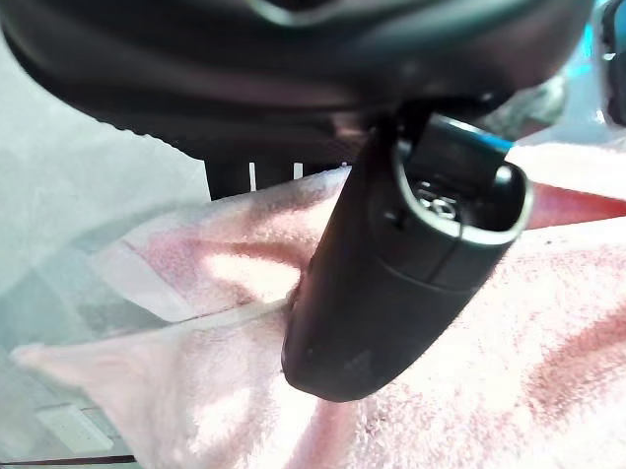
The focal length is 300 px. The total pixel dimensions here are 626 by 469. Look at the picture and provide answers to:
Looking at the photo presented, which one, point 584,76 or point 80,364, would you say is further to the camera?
point 80,364

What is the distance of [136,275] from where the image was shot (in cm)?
12.1

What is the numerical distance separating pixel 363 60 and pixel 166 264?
10.5 cm

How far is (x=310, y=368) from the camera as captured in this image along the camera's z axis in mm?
85

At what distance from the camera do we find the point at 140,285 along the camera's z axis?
0.403 ft

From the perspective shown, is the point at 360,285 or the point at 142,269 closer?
the point at 360,285

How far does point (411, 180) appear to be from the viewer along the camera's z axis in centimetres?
5.5

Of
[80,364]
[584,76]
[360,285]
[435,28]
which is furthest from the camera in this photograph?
[80,364]

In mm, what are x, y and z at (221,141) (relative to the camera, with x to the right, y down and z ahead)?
(-20, -21, 67)

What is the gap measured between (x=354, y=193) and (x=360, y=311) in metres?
0.026

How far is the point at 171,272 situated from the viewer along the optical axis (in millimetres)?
118

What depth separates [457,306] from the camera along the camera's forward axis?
62mm

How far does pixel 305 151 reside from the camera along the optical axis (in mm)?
71

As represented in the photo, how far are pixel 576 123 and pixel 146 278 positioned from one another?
0.576ft

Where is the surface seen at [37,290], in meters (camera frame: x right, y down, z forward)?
(-0.241, 0.049, 0.258)

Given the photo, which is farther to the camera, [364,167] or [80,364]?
[80,364]

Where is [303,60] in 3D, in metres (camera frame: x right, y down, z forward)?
(-0.001, -0.026, 0.045)

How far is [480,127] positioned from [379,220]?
23mm

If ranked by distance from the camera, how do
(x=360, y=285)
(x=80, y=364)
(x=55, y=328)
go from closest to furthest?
1. (x=360, y=285)
2. (x=80, y=364)
3. (x=55, y=328)

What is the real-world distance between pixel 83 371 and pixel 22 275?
17.4 centimetres

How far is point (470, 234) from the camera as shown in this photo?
0.050 meters

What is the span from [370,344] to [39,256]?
0.292 metres

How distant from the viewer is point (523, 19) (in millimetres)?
38
